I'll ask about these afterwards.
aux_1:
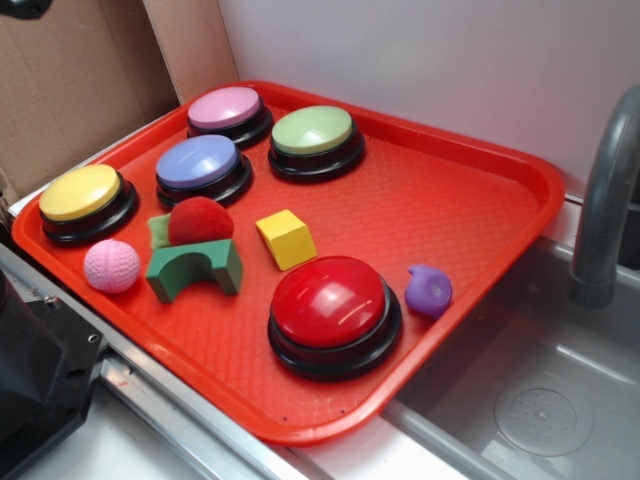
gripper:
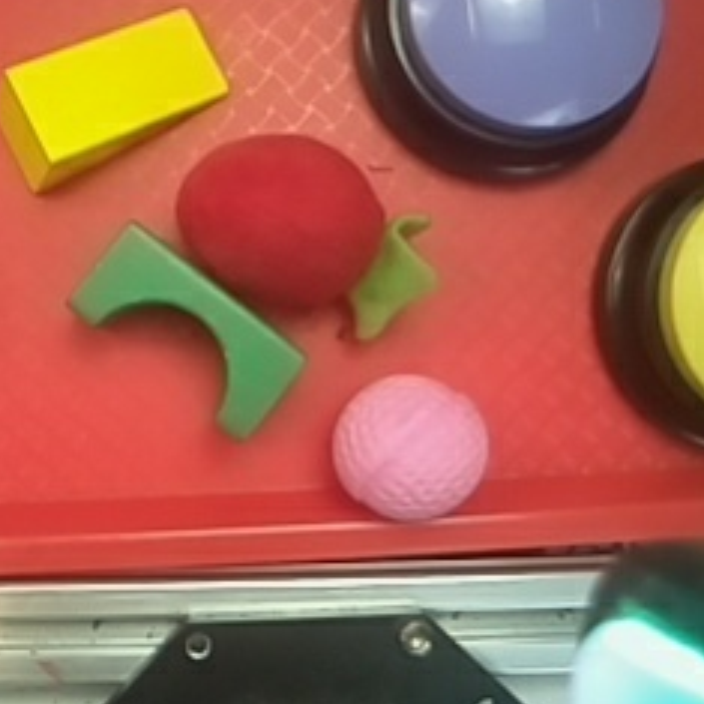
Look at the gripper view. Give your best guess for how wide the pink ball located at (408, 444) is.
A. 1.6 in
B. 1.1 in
A.
